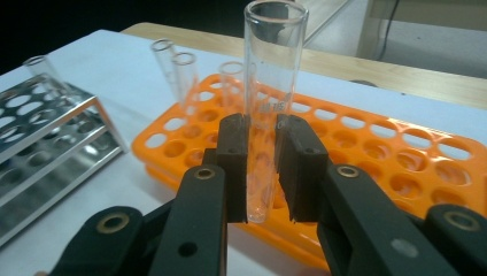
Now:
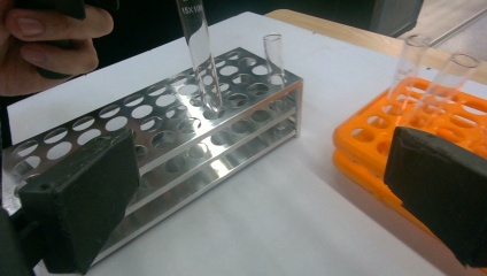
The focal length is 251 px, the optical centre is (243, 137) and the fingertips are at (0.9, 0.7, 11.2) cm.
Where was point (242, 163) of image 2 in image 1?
[56, 196]
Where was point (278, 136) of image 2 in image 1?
[102, 157]
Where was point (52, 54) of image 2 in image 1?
out of view
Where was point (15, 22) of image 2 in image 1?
out of view
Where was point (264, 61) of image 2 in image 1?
[59, 85]
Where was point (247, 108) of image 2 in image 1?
[22, 140]
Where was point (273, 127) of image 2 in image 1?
[83, 150]
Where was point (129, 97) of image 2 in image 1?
out of view
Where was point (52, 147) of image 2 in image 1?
out of view
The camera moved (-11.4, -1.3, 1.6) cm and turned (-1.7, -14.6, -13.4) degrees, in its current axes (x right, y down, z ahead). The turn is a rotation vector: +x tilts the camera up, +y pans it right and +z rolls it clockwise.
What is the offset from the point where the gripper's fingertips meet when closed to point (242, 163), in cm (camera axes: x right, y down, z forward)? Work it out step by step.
Same point in image 1: (56, 196)
Lens distortion: small
Without the rotation = (56, 196) rotated by (1.7, 14.6, 13.4) degrees = (135, 149)
Disparity in x = 135 - 242 = -107 px
Pixels from centre = 135 - 243 = -108 px
Depth = (focal length · move right - pixels from centre · move ahead) / disparity = (251 · (-11.4) - (-108) · 1.6) / (-107) = (-2861.4 - (-172.8)) / (-107) = -2688.6 / (-107) = 25.1 cm
Right of the camera = (x - centre x) · depth / focal length = (242 - 243) · 25.1 / 251 = -0.1 cm
Down from the camera = (y - centre y) · depth / focal length = (163 - 137) · 25.1 / 251 = 2.6 cm
From the fingertips = (right, down, depth) - fingertips = (-0.1, 2.6, 25.1) - (0.9, 0.7, 11.2) = (-1.0, 1.9, 13.9) cm
Between the fingers? no
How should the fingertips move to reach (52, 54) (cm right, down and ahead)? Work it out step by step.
Same point in image 1: out of view, so can't triangulate
Estimated depth ≈ 17.3 cm
Right of the camera ≈ -13.3 cm
Down from the camera ≈ -5.8 cm
From the fingertips = (right, down, depth) - fingertips = (-13.3, -5.8, 17.3) - (0.9, 0.7, 11.2) = (-14.2, -6.5, 6.1) cm
Between the fingers? no
